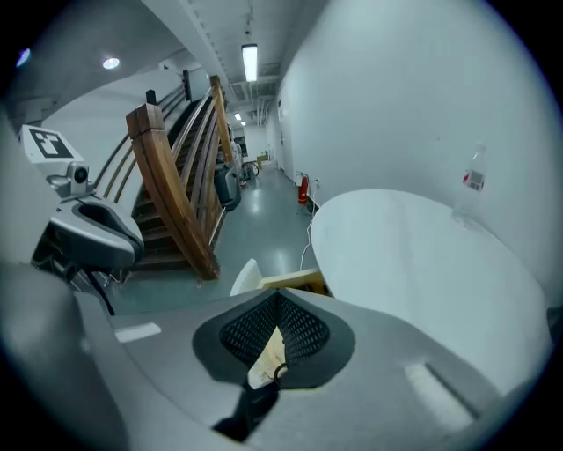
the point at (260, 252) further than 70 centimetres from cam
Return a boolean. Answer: true
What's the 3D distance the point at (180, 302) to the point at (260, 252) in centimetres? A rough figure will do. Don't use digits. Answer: eighty-four centimetres
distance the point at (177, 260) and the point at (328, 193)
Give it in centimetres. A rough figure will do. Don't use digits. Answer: one hundred sixty-three centimetres
